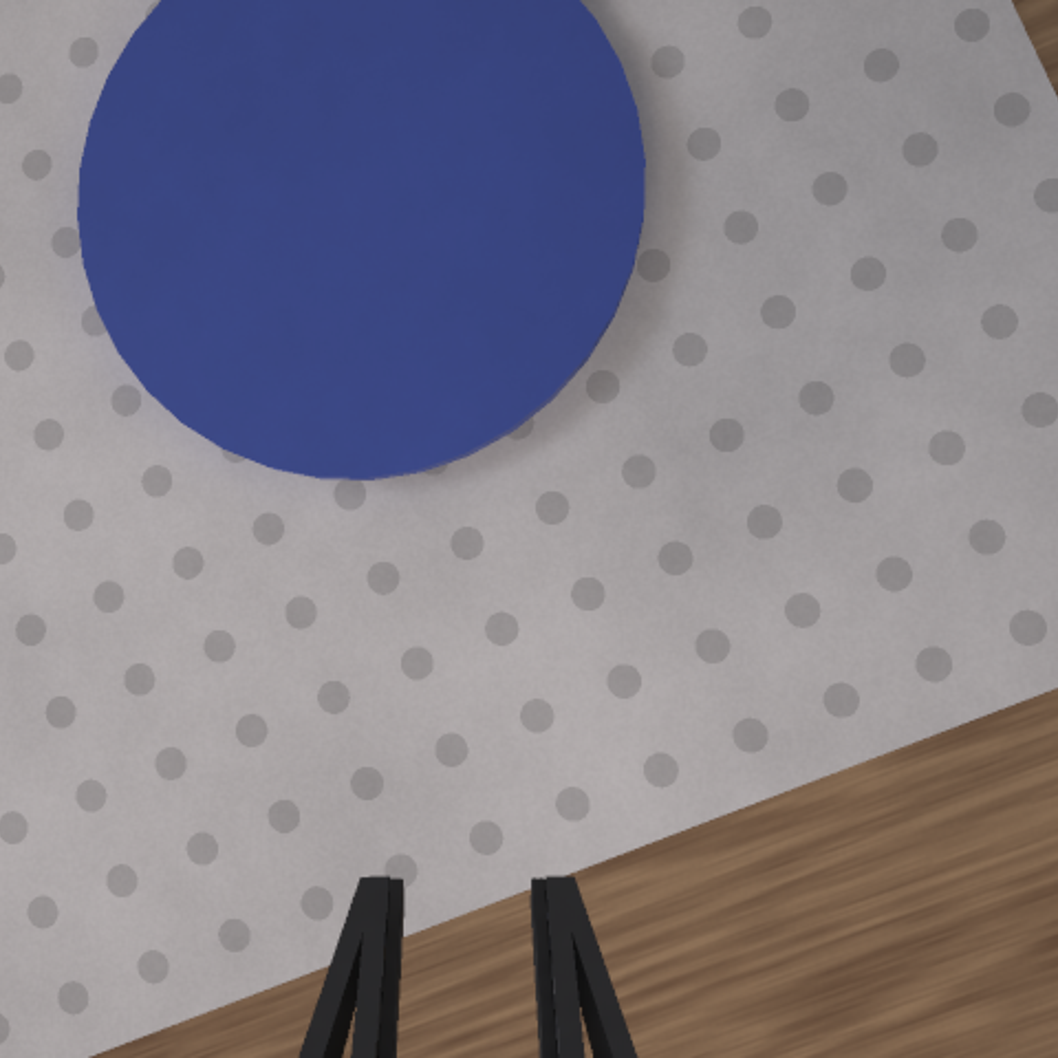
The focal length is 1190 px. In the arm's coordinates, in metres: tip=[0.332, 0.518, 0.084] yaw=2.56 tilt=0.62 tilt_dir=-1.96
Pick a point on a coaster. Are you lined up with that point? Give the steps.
Coaster: pixel (360, 221)
Spot straight below the gripper: (519, 792)
Gap right in the picture ≈ -0.024 m
Gap up in the picture ≈ 0.089 m
Picture right, in the arm's axes = (cos(yaw), sin(yaw)) = (cos(2.56), sin(2.56)) = (-0.836, 0.549)
Picture up, in the arm's axes = (-sin(yaw), cos(yaw)) = (-0.549, -0.836)
Move = gap right × picture right + gap up × picture up = -0.024 × (-0.836, 0.549) + 0.089 × (-0.549, -0.836) = (-0.029, -0.088) m
New position = tip + move = (0.332, 0.518) + (-0.029, -0.088) = (0.303, 0.430) m
Distance to move = √((-0.029)² + (-0.088)²) = 0.093 m
Lined up (within 0.02 m)? 0.093 ≥ 0.02, so no
